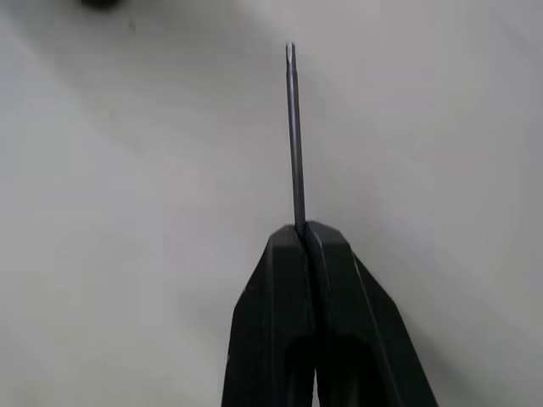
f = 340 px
For this image, determine the depth of the point at column 232, row 327. (in centimetres) Roughly is fine. Format: JSON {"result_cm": 6}
For this image, determine the depth of the point at column 341, row 255. (in centimetres) Roughly is fine. Format: JSON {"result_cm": 7}
For this image, determine the depth of the point at column 304, row 294. (in centimetres) Roughly is fine. Format: JSON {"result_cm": 6}
For this image, determine the depth of the point at column 246, row 311. (in centimetres) Roughly is fine. Format: JSON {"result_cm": 6}
For this image, determine the depth of the point at column 313, row 385. (in centimetres) Roughly is fine. Format: JSON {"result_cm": 6}
